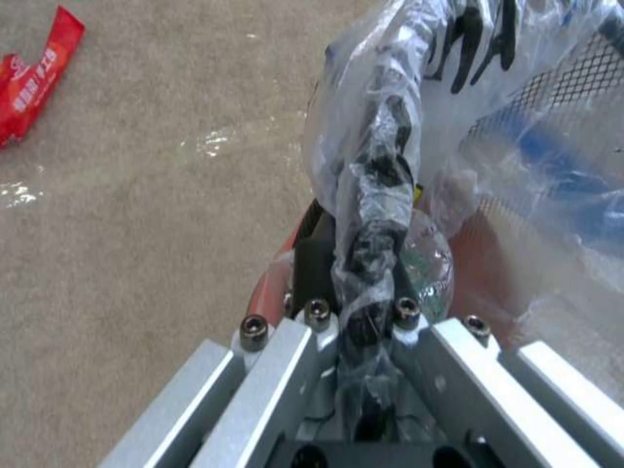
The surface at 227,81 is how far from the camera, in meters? around 0.61 meters
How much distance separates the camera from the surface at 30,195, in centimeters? around 44 centimeters
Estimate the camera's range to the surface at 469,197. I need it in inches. around 7 inches
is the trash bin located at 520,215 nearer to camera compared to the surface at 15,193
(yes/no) yes
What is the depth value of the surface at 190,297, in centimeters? around 46 centimeters
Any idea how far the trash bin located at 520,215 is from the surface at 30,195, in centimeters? around 57 centimeters
